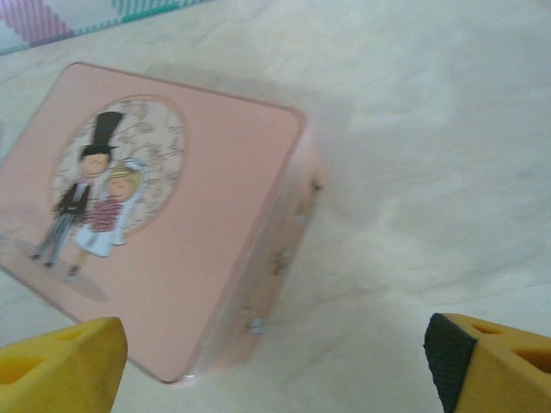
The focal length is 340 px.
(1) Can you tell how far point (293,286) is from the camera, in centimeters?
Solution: I'd estimate 26.3 cm.
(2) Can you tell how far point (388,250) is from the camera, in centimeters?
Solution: I'd estimate 25.0 cm.
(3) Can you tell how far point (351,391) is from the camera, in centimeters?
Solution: I'd estimate 22.6 cm.
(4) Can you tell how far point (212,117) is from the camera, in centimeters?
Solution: I'd estimate 22.9 cm.
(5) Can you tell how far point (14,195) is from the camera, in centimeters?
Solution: I'd estimate 26.4 cm.
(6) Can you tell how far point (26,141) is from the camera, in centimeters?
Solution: I'd estimate 28.1 cm.
